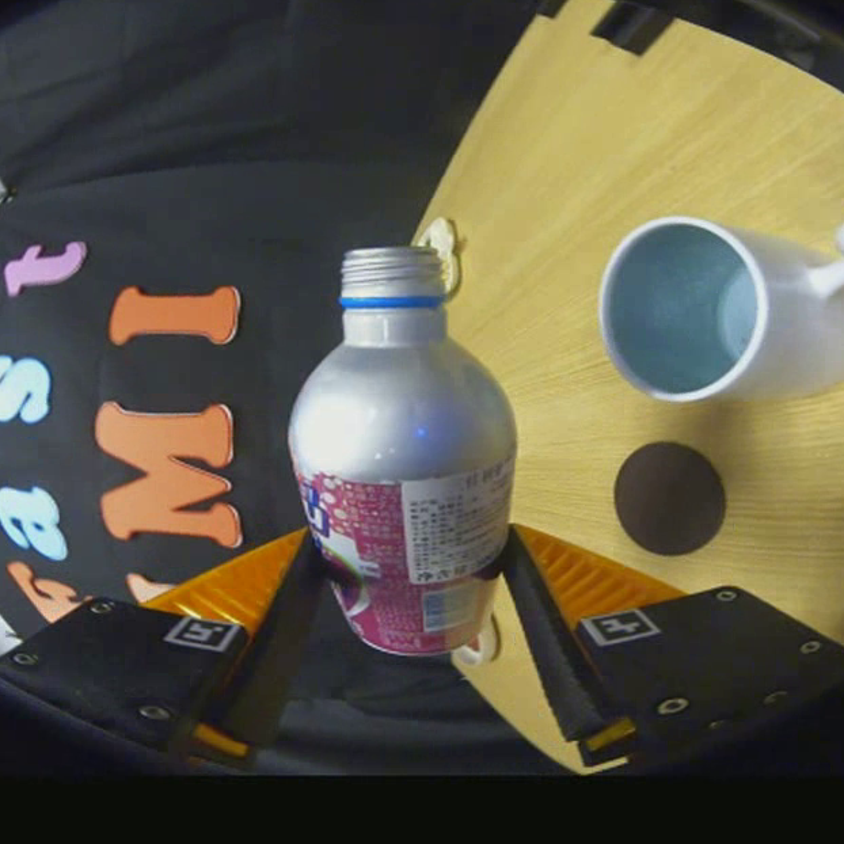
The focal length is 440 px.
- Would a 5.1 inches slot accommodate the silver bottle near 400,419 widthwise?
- Yes
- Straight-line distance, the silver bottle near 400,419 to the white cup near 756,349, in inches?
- Approx. 3 inches
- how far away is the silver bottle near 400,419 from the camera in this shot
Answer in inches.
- Approx. 4 inches
